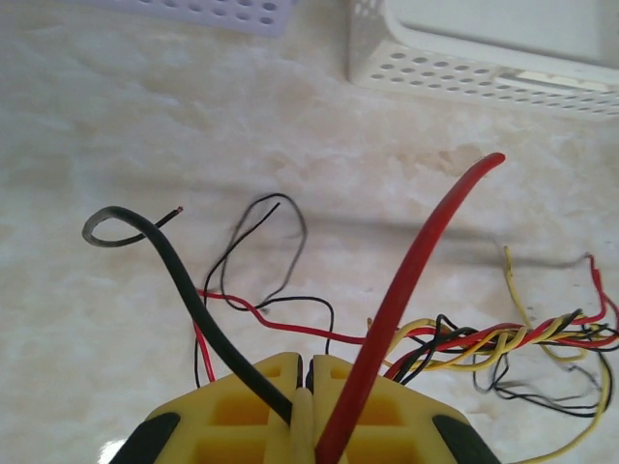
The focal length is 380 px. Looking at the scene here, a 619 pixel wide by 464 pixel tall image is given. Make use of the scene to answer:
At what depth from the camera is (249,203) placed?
10.10 inches

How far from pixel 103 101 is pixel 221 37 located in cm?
8.9

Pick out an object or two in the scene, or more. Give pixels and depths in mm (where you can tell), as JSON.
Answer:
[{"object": "desk", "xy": [116, 116], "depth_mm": 241}, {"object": "red strand", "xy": [426, 251]}, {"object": "black cable", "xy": [184, 280]}]

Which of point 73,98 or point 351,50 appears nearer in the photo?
point 73,98

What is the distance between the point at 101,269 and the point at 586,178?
387 millimetres

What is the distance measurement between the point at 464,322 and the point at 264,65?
23.9cm

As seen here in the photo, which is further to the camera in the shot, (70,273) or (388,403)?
(70,273)

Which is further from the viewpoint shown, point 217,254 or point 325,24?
point 325,24

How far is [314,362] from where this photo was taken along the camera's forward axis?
0.278ft

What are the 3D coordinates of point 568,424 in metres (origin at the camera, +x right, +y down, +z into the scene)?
(0.213, 0.152, 0.302)

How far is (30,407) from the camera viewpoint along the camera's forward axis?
21.8 cm

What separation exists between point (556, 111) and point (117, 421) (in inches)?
15.46

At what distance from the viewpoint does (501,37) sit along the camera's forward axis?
1.023 ft

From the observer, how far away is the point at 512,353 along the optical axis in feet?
0.967

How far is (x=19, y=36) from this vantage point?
23.2 centimetres

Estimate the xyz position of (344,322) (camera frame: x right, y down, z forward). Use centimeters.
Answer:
(2.9, 6.1, 26.6)

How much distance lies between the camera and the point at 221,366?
244 mm

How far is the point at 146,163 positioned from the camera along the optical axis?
0.243 m
